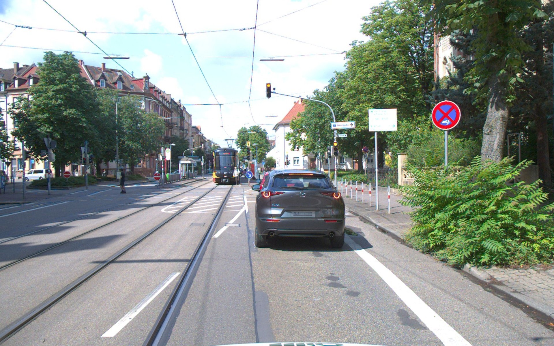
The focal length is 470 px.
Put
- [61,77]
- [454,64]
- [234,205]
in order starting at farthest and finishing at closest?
[61,77] → [234,205] → [454,64]

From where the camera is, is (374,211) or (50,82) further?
(50,82)

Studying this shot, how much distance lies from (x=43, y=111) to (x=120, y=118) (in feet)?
65.1

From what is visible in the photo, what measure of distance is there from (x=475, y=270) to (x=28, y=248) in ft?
28.1

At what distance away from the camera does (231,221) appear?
13.9 meters

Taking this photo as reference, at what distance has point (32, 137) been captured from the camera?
179 ft

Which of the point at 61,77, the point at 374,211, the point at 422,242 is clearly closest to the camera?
the point at 422,242

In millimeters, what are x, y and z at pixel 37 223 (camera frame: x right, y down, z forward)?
(-7852, 1622, 14999)

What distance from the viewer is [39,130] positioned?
46.5m

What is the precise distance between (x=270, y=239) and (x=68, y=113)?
43.5 meters

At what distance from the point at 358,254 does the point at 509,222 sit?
2.63 metres

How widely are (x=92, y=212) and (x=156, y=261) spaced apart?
1162 cm

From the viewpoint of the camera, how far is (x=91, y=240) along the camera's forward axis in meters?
10.4

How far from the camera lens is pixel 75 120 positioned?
4807 centimetres

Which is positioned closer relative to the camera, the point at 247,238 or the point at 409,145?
the point at 247,238

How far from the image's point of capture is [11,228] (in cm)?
1351

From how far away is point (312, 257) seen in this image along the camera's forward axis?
834 cm

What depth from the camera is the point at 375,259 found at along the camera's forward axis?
329 inches

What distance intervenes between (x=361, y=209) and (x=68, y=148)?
38.5m

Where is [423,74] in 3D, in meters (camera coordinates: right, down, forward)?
(11.49, -7.38, 37.62)

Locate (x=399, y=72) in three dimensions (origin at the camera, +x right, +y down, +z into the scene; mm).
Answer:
(9156, -7249, 36168)

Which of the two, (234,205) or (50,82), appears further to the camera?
(50,82)

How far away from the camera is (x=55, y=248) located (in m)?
9.39
